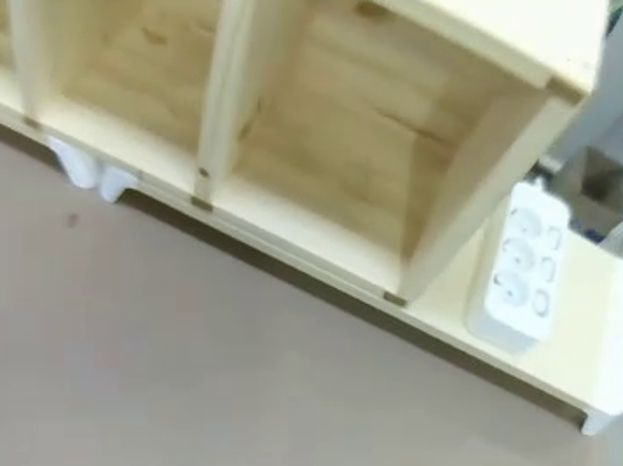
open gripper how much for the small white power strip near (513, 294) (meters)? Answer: 0.080 meters
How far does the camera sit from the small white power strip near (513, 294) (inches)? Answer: 22.4 inches
